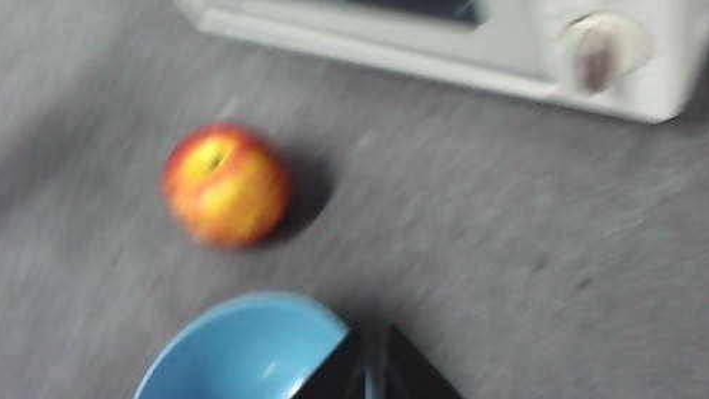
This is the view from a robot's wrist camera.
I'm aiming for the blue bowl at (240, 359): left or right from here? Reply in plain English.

That's left.

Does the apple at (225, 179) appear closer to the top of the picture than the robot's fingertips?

Yes.

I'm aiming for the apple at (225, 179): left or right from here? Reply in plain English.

That's left.

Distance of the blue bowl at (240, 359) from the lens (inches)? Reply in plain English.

The camera is 13.3 in from the blue bowl at (240, 359).

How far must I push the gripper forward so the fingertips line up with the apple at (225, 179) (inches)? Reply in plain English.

9.4 in more.

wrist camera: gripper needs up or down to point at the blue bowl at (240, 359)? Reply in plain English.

Nudge it down.

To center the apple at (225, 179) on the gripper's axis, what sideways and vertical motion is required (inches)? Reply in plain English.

In the gripper's own frame, pointing the fingers straight at the apple at (225, 179) calls for a shift of 3.3 in left and 2.1 in down.

